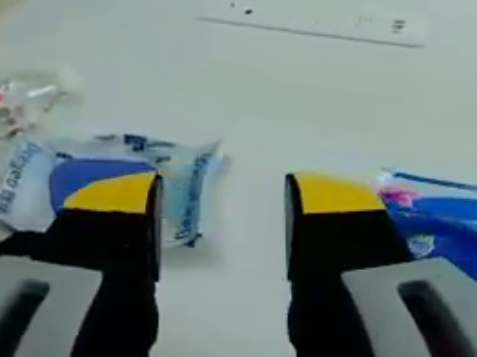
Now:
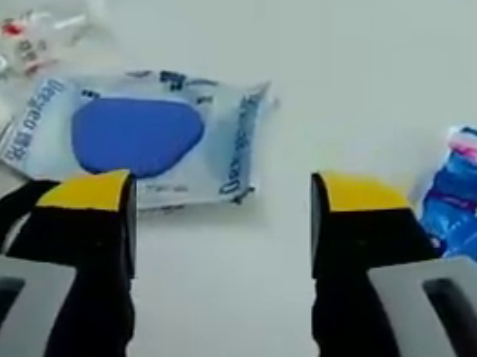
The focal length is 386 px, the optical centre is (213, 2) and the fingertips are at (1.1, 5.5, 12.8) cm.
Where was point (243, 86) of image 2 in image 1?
[197, 146]
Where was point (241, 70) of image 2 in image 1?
[194, 130]
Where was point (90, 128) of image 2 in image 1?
[64, 185]
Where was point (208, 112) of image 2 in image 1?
[166, 169]
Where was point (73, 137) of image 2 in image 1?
[51, 193]
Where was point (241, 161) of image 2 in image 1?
[192, 211]
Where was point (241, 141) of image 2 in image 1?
[193, 194]
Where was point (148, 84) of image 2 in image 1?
[113, 146]
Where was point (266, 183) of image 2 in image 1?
[219, 227]
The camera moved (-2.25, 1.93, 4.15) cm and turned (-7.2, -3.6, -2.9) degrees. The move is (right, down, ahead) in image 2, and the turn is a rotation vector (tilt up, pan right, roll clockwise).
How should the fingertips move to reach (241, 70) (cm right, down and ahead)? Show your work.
Match in image 1: (194, 130)
Lens distortion: small
Corrected for the turn = (194, 130) rotated by (7.2, 3.6, 2.9) degrees = (213, 77)
Shift in x = 213 − 241 = -28 px
Pixels from centre = 213 − 213 = 0 px
Depth = (focal length × move right − pixels from centre × move ahead) ÷ shift = (386 × (-2.25) − 0 × 4.15) ÷ (-28) = (-868.5 − 0) ÷ (-28) = -868.5 ÷ (-28) = 31.0 cm
Right of the camera = (x − centre x) × depth ÷ focal length = (241 − 213) × 31.0 ÷ 386 = 2.2 cm
Down from the camera = (y − centre y) × depth ÷ focal length = (70 − 2) × 31.0 ÷ 386 = 5.5 cm
From the fingertips = (right, down, depth) − fingertips = (2.2, 5.5, 31.0) − (1.1, 5.5, 12.8) = (1.1, 0.0, 18.2) cm
Would closing now pinch that exact spot? no
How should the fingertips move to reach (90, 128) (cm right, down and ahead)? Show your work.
Match in image 1: (64, 185)
Lens distortion: too large to triangulate
Depth by eye ≈ 27.8 cm
Right of the camera ≈ -9.6 cm
Down from the camera ≈ 9.8 cm
From the fingertips = (right, down, depth) − fingertips = (-9.6, 9.8, 27.8) − (1.1, 5.5, 12.8) = (-10.7, 4.3, 15.0) cm
Would closing now pinch that exact spot? no
